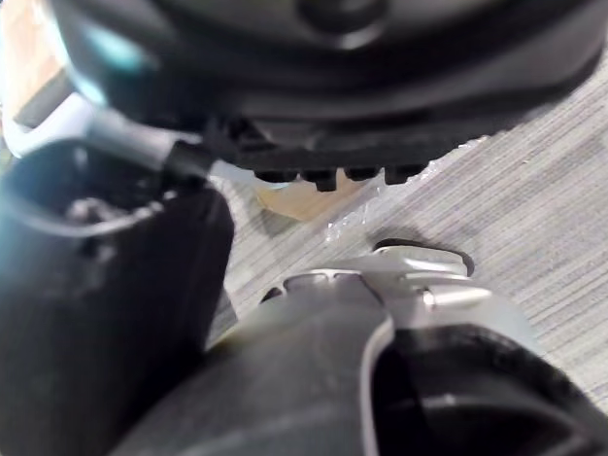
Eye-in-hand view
1. Find the depth of the spot at (x=346, y=335).
Approximately 2.6 inches.
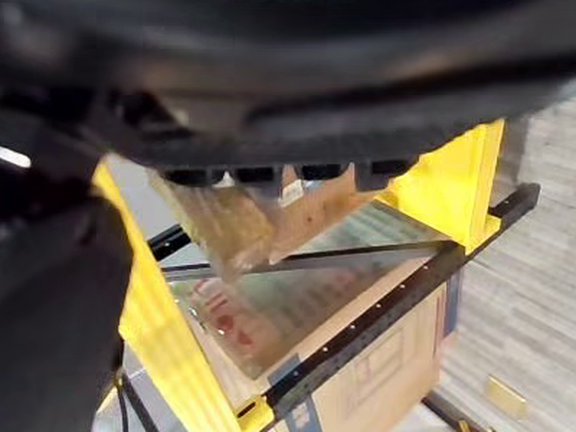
2. Find the depth of the spot at (x=424, y=303).
Approximately 31.0 inches.
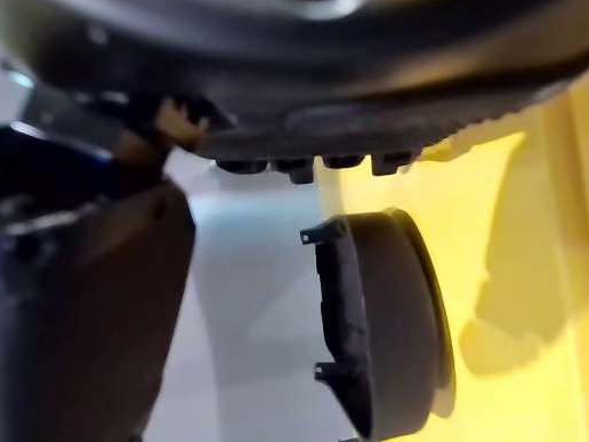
3. Find the depth of the spot at (x=292, y=81).
Approximately 2.0 inches.
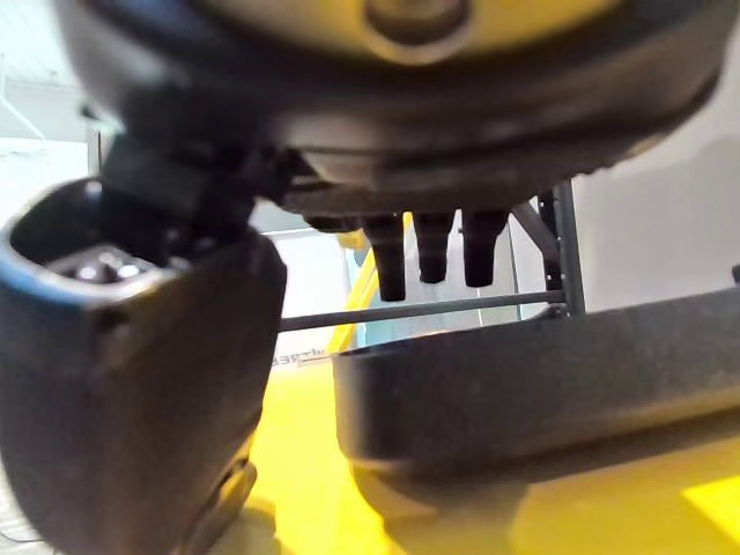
4. Find the depth of the spot at (x=200, y=475).
Approximately 2.7 inches.
